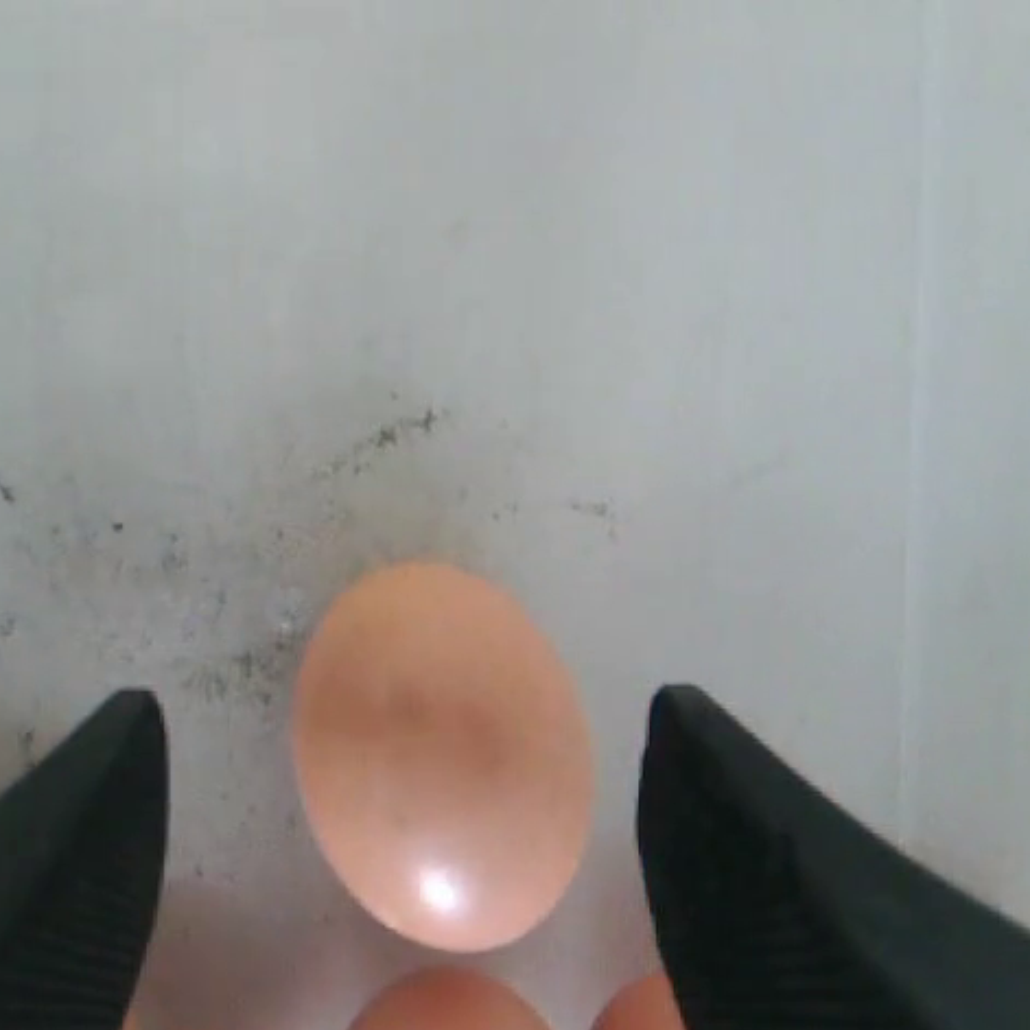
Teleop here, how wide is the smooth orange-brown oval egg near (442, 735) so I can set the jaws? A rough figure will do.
About 4cm, judging by the image.
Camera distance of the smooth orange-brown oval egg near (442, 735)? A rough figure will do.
Its depth is about 14cm.
